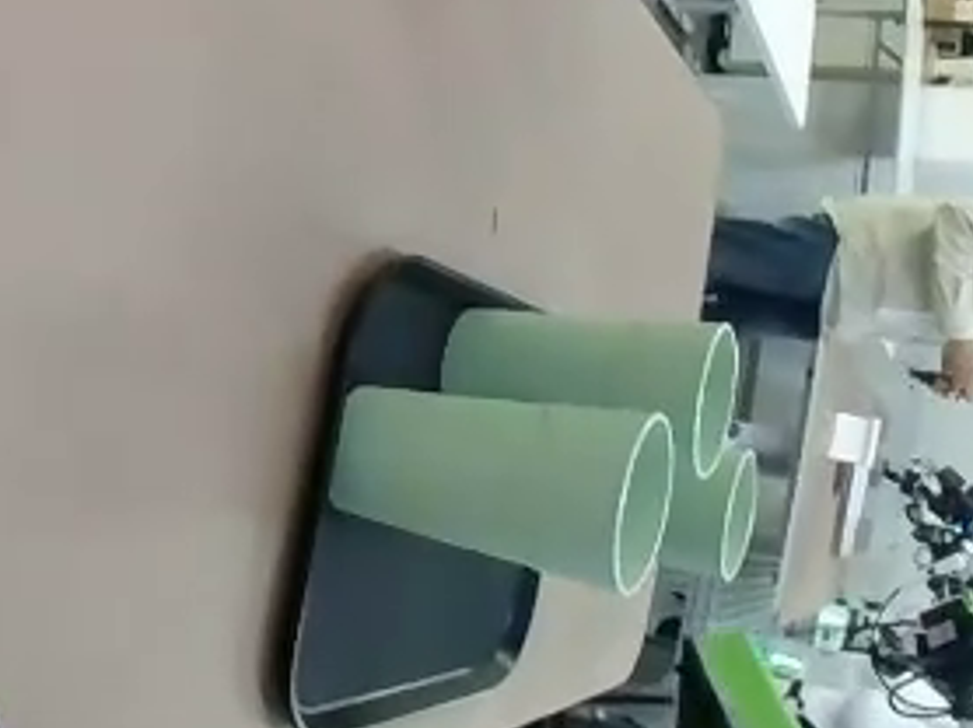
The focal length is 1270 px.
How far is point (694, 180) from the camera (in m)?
1.207
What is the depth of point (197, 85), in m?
0.514
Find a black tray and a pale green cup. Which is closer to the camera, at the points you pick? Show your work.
Black tray: at (404, 624), depth ≈ 72.8 cm
Pale green cup: at (558, 488), depth ≈ 55.3 cm
Depths: 55.3 < 72.8
Closer: pale green cup
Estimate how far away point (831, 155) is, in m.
4.045
